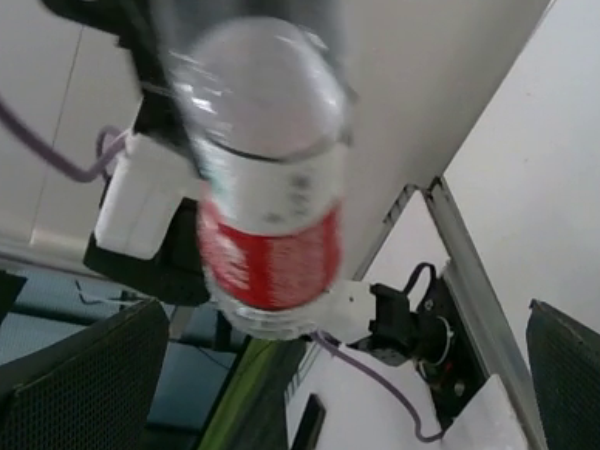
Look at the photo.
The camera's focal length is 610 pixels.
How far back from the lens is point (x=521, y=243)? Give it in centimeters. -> 70.0 centimeters
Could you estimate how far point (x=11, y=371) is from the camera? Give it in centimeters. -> 10.1 centimeters
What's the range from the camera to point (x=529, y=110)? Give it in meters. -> 0.758 meters
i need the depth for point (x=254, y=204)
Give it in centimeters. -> 20.9 centimeters
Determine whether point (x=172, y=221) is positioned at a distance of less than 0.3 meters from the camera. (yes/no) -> no
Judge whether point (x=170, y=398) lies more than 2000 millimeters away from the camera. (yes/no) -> yes
